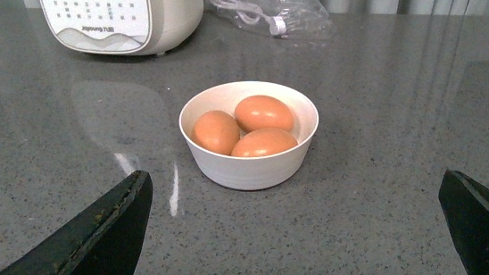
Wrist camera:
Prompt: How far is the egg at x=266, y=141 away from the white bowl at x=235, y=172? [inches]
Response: About 1.3 in

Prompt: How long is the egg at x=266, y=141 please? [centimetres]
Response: About 4.9 cm

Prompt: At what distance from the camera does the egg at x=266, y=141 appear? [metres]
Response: About 0.277 m

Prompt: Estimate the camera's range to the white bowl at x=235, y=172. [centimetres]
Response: About 27.1 cm

